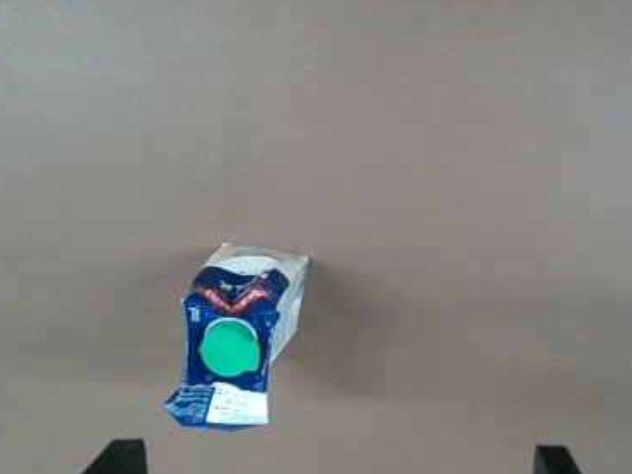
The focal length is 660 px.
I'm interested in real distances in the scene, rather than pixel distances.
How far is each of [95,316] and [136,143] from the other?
15.6 cm

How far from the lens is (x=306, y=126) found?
0.558 metres

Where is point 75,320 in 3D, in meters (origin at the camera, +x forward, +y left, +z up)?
(0.600, 0.208, -0.072)

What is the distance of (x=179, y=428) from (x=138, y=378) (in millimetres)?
59

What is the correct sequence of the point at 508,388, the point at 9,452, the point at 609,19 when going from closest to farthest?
the point at 609,19
the point at 508,388
the point at 9,452

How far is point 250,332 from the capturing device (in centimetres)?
39.2

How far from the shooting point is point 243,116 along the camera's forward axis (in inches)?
22.10

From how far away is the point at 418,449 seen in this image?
0.592 m

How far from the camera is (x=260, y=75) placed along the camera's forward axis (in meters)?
0.555

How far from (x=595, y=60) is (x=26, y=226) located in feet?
1.658

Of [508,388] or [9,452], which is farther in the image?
[9,452]

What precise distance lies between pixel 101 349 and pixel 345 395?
219mm

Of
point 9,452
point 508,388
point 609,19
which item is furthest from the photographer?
point 9,452

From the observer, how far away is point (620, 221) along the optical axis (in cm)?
54.6

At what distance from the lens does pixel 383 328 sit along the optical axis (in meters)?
0.578

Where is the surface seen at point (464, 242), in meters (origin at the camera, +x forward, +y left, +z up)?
(0.561, -0.129, -0.004)

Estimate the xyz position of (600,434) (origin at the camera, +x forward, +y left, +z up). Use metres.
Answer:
(0.575, -0.258, -0.180)

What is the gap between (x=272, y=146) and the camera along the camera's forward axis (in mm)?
563

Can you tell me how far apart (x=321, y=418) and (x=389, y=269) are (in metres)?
0.149

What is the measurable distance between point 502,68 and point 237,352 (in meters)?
0.325

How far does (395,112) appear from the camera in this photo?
55.0cm

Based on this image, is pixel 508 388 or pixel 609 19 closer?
pixel 609 19

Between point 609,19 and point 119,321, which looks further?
point 119,321
